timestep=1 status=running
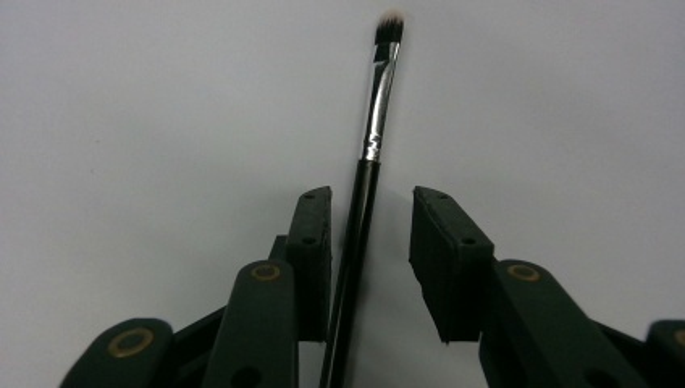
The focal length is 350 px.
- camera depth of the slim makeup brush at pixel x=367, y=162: 0.12 m
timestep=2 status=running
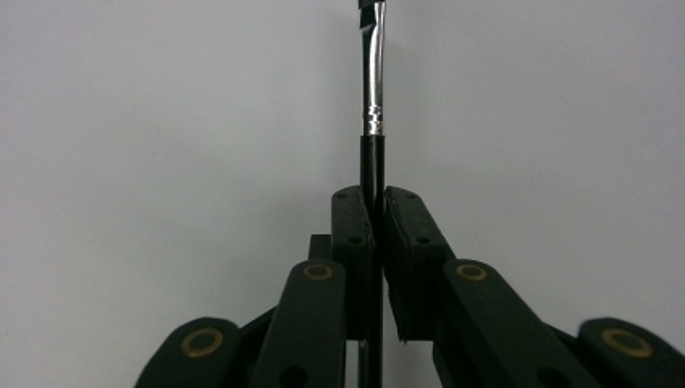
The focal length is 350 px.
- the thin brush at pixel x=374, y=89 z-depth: 0.09 m
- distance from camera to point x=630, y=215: 0.13 m
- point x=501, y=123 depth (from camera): 0.13 m
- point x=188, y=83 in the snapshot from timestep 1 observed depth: 0.12 m
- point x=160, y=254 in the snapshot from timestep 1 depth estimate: 0.12 m
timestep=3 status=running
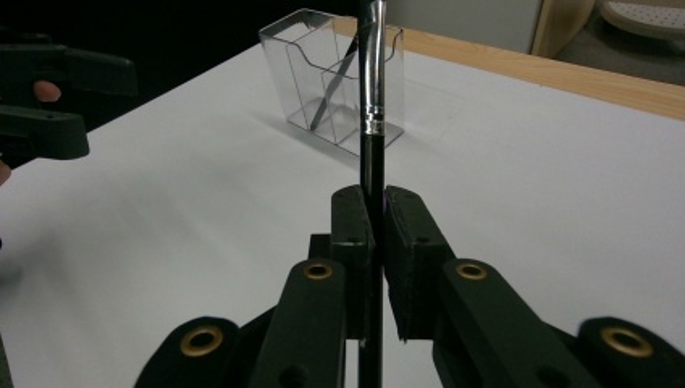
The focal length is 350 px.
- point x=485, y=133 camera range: 0.33 m
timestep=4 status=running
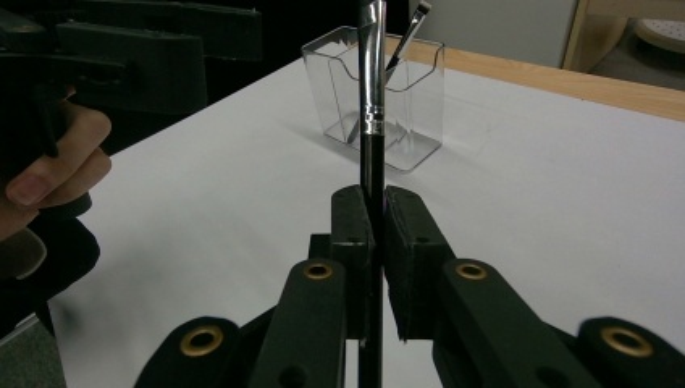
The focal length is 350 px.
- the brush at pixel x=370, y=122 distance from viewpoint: 0.09 m
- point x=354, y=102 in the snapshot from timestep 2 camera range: 0.14 m
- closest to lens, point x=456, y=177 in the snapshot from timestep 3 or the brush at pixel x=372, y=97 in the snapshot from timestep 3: the brush at pixel x=372, y=97 in the snapshot from timestep 3
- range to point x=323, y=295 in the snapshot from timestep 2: 0.06 m
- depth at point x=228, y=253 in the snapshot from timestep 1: 0.12 m
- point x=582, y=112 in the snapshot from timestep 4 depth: 0.35 m
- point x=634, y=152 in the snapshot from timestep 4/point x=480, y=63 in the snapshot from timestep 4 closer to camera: point x=634, y=152 in the snapshot from timestep 4
